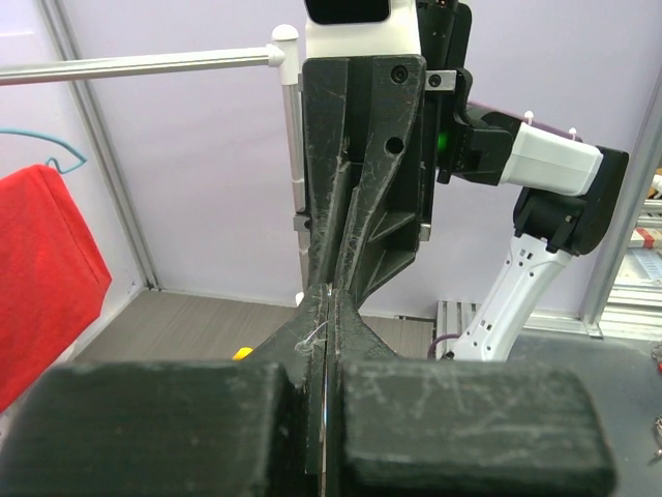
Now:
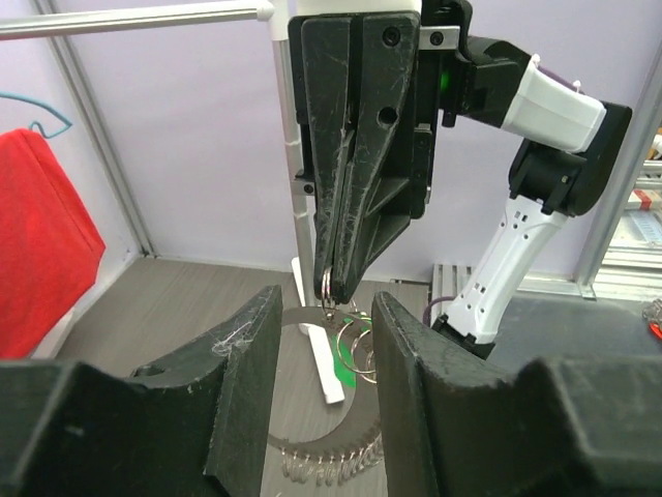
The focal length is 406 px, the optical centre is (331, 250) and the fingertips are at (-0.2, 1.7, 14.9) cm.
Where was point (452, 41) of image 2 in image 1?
[449, 83]
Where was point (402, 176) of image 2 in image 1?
[408, 211]
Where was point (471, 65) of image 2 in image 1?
[468, 128]
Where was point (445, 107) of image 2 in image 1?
[441, 165]
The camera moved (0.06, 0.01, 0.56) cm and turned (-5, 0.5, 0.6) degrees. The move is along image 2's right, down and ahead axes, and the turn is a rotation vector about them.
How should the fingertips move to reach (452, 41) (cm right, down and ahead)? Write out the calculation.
Match in image 1: (449, 83)
Lens distortion: small
With the camera's turn undone = (449, 83) rotated by (5, -0.5, -0.6) degrees = (448, 39)
Shift in x = 448 − 452 = -4 px, too small to triangulate
Estimated depth ≈ 18.0 cm
Right of the camera = (x − centre x) × depth ÷ focal length = (452 − 331) × 18.0 ÷ 406 = 5.4 cm
Down from the camera = (y − centre y) × depth ÷ focal length = (41 − 250) × 18.0 ÷ 406 = -9.3 cm
From the fingertips = (right, down, depth) − fingertips = (5.4, -9.3, 18.0) − (-0.2, 1.7, 14.9) = (5.6, -11.0, 3.1) cm
Would the fingertips close on that exact spot? no
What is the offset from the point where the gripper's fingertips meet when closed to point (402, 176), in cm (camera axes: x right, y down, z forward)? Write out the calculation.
Match in image 1: (408, 211)
Lens distortion: small
With the camera's turn undone = (408, 211) rotated by (5, -0.5, -0.6) degrees = (405, 174)
Shift in x = 405 − 402 = 3 px, too small to triangulate
Estimated depth ≈ 20.4 cm
Right of the camera = (x − centre x) × depth ÷ focal length = (402 − 331) × 20.4 ÷ 406 = 3.6 cm
Down from the camera = (y − centre y) × depth ÷ focal length = (176 − 250) × 20.4 ÷ 406 = -3.7 cm
From the fingertips = (right, down, depth) − fingertips = (3.6, -3.7, 20.4) − (-0.2, 1.7, 14.9) = (3.8, -5.4, 5.5) cm
Would the fingertips close on that exact spot? no
